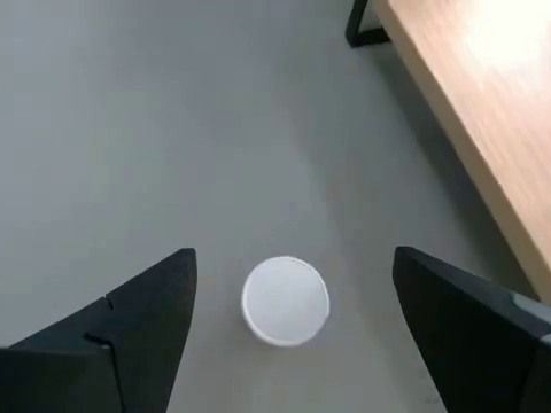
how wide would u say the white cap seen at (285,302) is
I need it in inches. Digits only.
1.0

